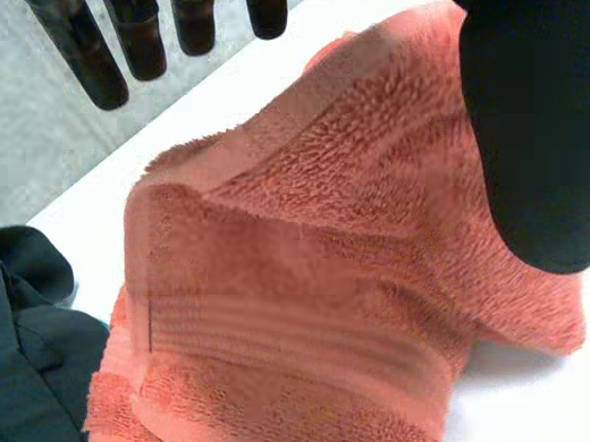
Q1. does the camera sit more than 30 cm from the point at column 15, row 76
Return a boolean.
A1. True

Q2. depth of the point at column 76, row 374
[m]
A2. Maybe 0.270 m.

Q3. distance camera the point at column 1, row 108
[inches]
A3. About 20.9 in from the camera.

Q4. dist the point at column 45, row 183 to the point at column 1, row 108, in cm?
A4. roughly 10.7 cm

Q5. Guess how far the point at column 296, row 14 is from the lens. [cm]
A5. 74.8 cm.

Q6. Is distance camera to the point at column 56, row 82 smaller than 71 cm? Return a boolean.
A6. True

